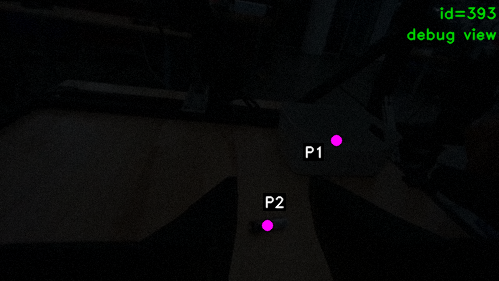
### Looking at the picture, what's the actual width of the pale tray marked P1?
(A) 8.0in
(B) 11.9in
(A) 8.0in

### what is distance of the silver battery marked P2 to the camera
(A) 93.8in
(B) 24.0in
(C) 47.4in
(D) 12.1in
(D) 12.1in

